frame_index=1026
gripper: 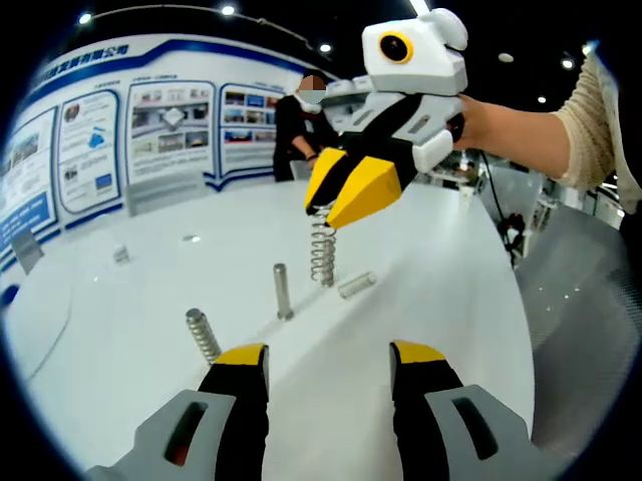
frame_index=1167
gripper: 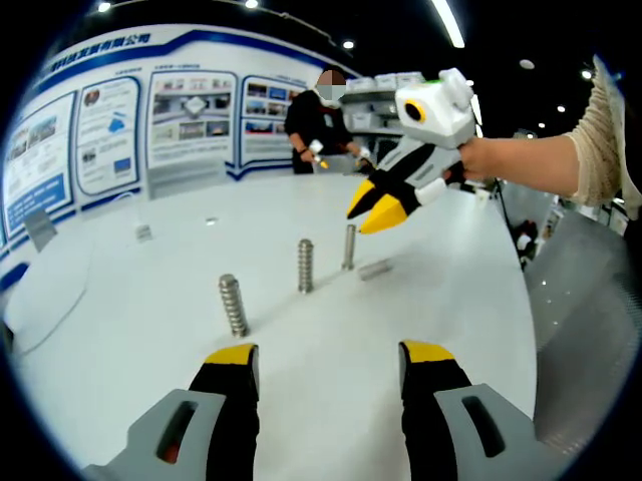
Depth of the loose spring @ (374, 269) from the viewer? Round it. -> 25cm.
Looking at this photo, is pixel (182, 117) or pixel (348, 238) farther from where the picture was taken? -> Pixel (182, 117).
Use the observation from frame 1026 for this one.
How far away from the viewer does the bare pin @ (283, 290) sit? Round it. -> 19cm.
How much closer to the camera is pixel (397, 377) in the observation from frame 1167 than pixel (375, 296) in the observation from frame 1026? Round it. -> 11cm.
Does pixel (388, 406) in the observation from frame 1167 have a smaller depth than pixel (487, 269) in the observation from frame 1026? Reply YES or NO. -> YES.
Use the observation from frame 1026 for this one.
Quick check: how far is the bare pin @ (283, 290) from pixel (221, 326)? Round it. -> 8cm.
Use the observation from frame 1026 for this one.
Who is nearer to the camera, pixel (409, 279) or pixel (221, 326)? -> Pixel (221, 326).
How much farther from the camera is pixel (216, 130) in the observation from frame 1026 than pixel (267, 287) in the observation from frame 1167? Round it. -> 155cm.
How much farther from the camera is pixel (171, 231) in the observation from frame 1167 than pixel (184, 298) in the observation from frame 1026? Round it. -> 15cm.
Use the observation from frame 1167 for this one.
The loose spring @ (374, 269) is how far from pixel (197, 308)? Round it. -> 21cm.
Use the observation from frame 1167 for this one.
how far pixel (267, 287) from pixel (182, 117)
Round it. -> 212cm.
